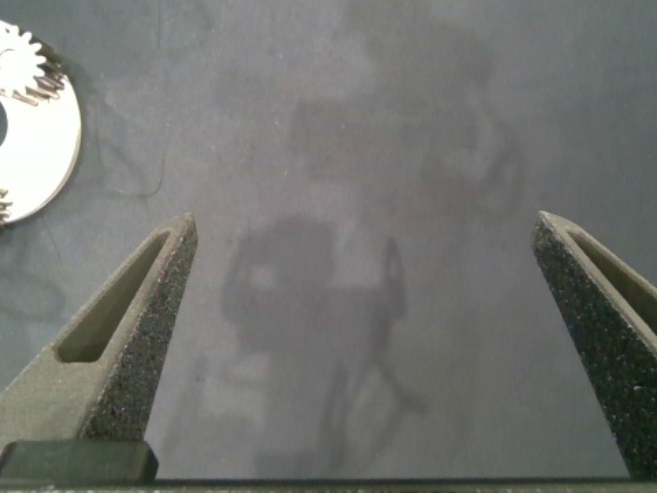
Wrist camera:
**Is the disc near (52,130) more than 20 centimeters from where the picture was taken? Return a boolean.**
true

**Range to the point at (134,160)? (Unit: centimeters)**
30.5 centimeters

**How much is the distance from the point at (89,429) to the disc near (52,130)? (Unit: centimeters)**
29.1 centimeters

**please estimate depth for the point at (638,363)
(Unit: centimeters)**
8.3 centimeters

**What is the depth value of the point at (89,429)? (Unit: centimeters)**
6.7 centimeters

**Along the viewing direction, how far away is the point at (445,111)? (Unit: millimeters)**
318 millimeters

